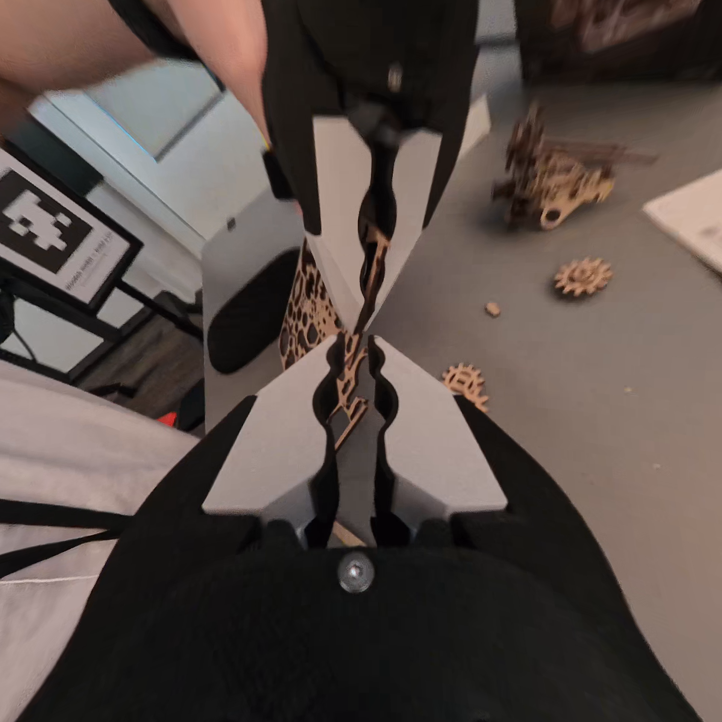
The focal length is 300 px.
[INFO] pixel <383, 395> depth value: 0.103 m
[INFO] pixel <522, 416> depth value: 0.183 m
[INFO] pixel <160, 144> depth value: 2.202 m
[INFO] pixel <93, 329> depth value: 1.423 m
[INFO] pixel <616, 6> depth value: 0.237 m
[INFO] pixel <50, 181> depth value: 0.660 m
